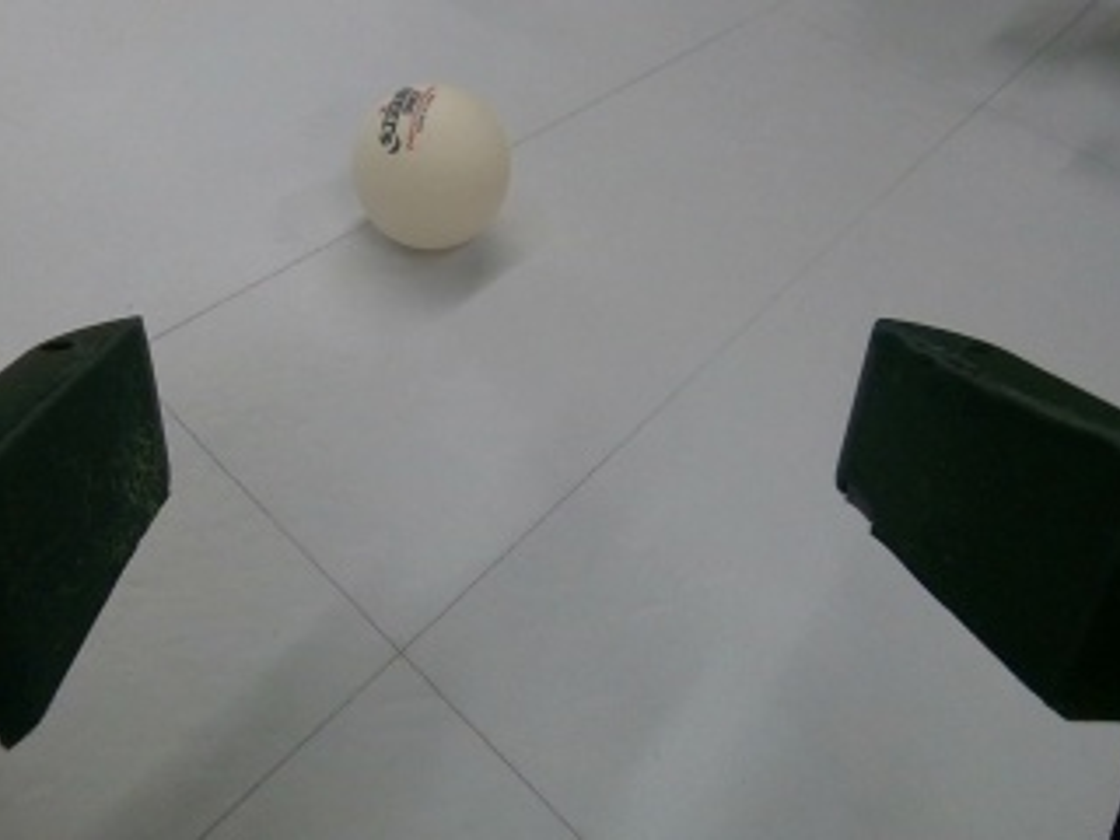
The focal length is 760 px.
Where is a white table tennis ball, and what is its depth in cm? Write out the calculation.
Pixel: (432, 162)
Endpoints: (432, 85), (432, 246)
Size in the image = 246 - 85 = 161 px
Real size ~ 3.7 cm
Depth = focal length * real size / size in the image = 760 * 3.7 / 161 = 17.5 cm
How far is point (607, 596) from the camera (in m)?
0.15
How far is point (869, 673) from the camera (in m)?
0.14
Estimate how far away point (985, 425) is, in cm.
7.4
